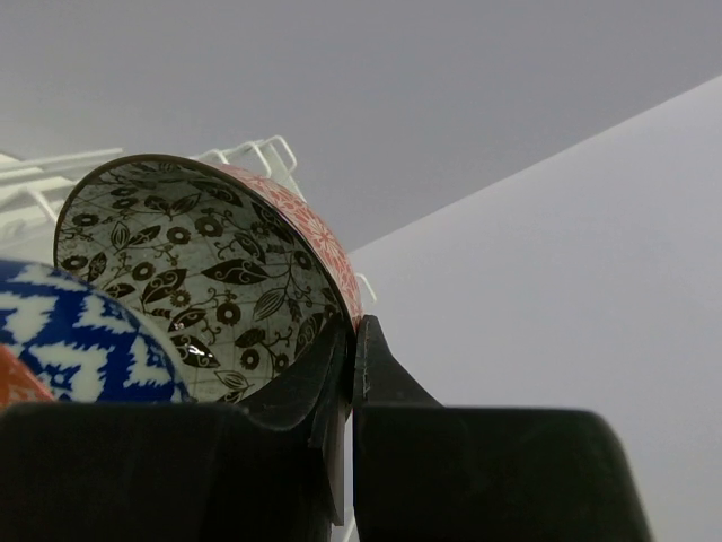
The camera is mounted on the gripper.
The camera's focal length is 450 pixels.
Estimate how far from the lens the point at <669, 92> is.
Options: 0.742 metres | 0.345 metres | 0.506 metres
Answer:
0.506 metres
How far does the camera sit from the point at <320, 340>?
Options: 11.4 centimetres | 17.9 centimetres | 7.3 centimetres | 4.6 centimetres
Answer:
11.4 centimetres
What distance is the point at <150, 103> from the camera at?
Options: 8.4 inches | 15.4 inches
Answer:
15.4 inches
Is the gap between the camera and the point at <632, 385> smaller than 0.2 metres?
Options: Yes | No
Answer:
No
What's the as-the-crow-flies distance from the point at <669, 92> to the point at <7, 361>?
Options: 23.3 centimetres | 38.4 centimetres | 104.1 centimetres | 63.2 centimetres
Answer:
63.2 centimetres
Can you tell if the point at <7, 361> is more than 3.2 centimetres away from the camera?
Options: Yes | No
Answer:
Yes
